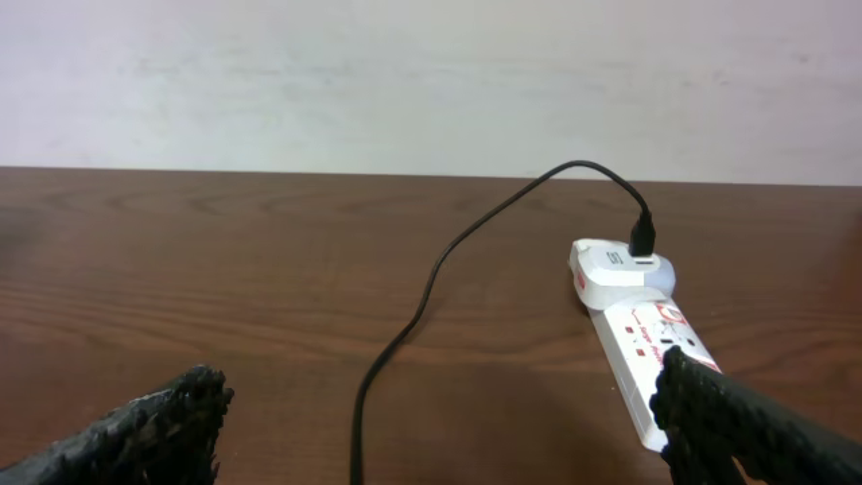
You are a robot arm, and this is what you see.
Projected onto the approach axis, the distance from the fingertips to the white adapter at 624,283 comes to 0.212 m.
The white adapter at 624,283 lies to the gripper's right.
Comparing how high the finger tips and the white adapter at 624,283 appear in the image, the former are lower.
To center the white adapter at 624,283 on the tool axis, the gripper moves 0.146 m right and 0.093 m down.
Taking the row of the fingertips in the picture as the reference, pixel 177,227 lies above it.
